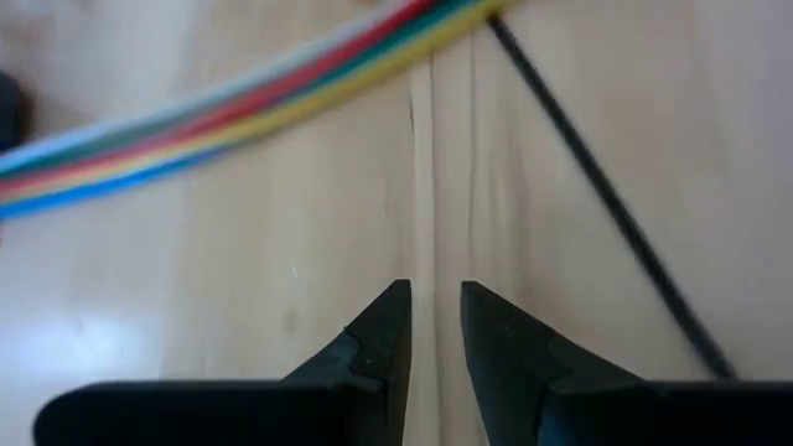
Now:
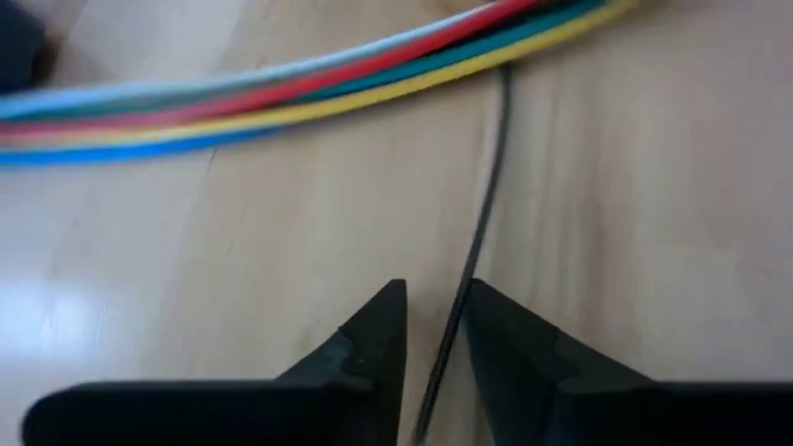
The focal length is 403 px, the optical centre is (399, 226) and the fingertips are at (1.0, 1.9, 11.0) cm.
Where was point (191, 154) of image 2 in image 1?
[169, 177]
